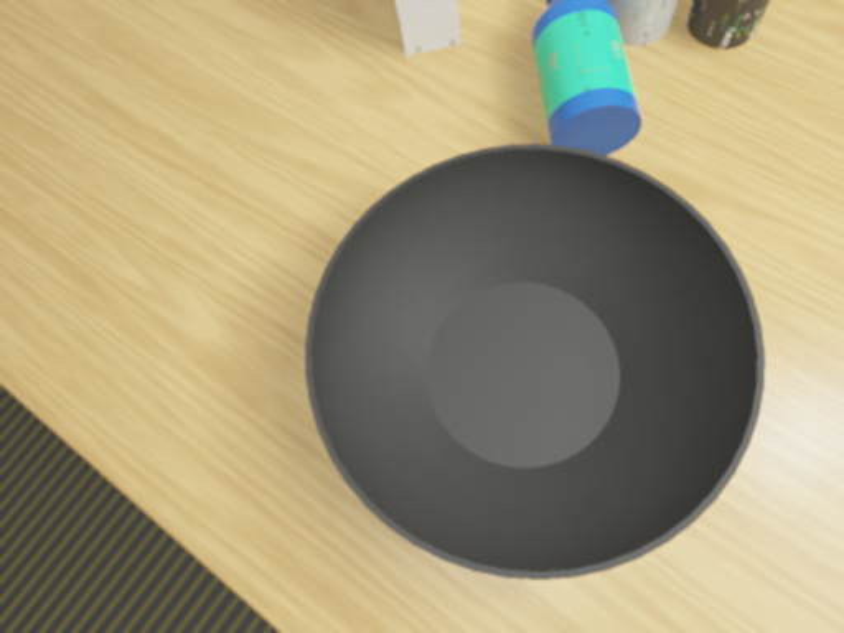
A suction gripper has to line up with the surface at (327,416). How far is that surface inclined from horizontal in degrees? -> 73°
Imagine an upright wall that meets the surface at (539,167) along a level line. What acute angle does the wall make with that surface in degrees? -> 21°
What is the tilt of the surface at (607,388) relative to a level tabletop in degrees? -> 0°
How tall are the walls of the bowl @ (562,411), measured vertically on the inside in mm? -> 76 millimetres
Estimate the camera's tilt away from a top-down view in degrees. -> 21°
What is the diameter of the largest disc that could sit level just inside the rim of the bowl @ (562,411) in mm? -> 249 millimetres
